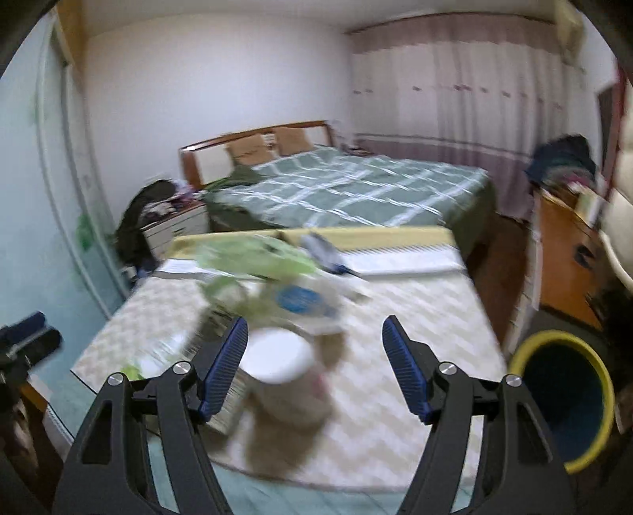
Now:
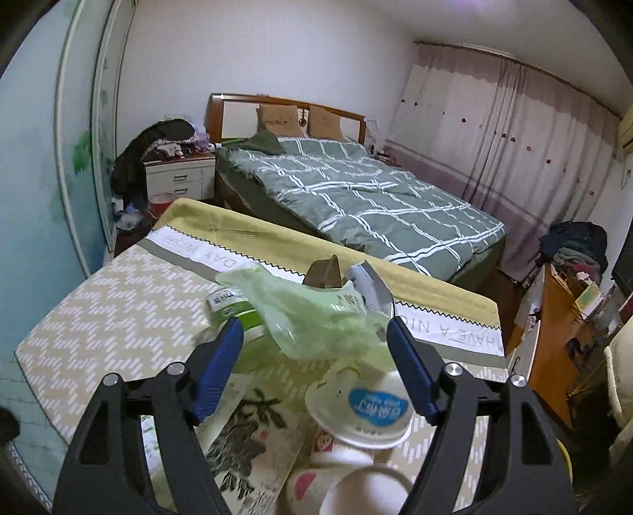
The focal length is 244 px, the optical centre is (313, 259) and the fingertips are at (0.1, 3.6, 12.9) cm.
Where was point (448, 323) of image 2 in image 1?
[396, 255]
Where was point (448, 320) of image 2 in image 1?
[396, 253]
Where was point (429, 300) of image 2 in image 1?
[376, 243]
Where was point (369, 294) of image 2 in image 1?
[315, 250]
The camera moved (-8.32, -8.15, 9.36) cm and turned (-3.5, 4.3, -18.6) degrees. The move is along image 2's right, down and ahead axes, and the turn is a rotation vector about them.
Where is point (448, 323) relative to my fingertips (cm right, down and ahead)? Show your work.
Match in image 1: (396, 255)
Lens distortion: too large to triangulate
Depth ≈ 30.0 cm
Right of the camera ≈ 19.1 cm
Down from the camera ≈ 9.1 cm
From the fingertips = (right, down, depth) - fingertips = (19.1, 9.1, 30.0) - (0.1, 3.6, 12.9) = (19.0, 5.5, 17.1) cm
If I closed now, would that point be between the fingertips? no
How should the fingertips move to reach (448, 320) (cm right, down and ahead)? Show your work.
Match in image 1: (396, 253)
Lens distortion: too large to triangulate
Depth ≈ 30.4 cm
Right of the camera ≈ 19.3 cm
Down from the camera ≈ 8.7 cm
From the fingertips = (right, down, depth) - fingertips = (19.3, 8.7, 30.4) - (0.1, 3.6, 12.9) = (19.2, 5.1, 17.5) cm
If I closed now, would that point be between the fingertips? no
